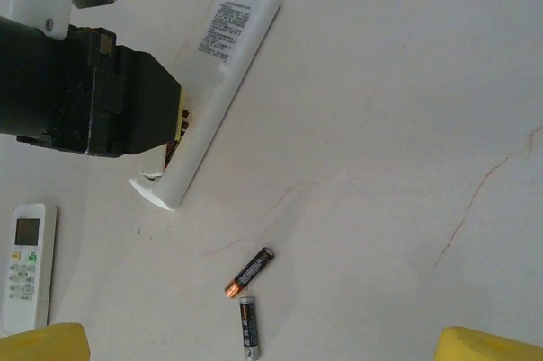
Question: Which side of the frame should the arm head for if it wants to avoid the white remote: left or right?
Answer: right

Question: Would turning the camera left swing it away from or toward the white remote?
Answer: toward

